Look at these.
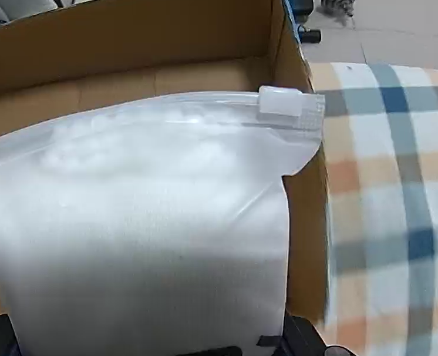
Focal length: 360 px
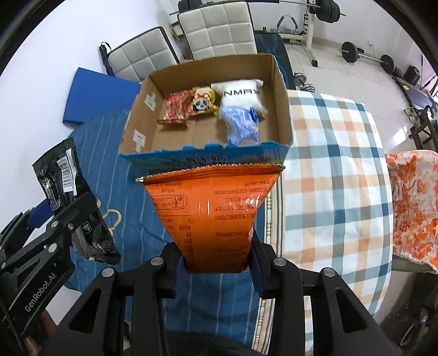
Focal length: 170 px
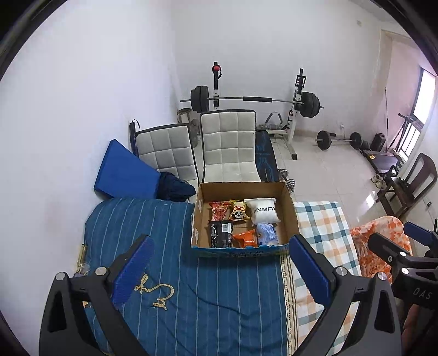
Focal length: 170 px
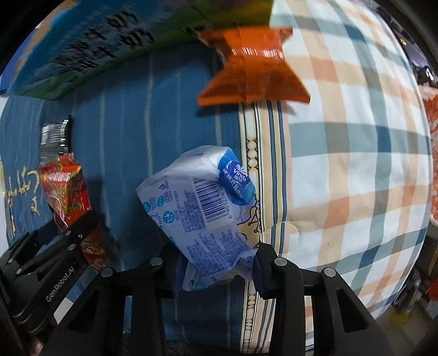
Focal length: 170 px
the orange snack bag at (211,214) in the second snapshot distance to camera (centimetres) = 8.4
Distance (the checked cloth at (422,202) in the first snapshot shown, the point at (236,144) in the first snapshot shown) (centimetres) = 30.0
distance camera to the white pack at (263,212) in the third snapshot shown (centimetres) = 58.3
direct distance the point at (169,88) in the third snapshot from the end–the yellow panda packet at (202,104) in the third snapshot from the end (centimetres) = 13.5
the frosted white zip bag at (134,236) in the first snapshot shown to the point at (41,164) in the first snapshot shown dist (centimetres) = 3.4
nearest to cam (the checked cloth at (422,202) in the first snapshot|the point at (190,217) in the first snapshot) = point at (190,217) in the first snapshot
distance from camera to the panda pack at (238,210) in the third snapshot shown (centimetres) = 61.9
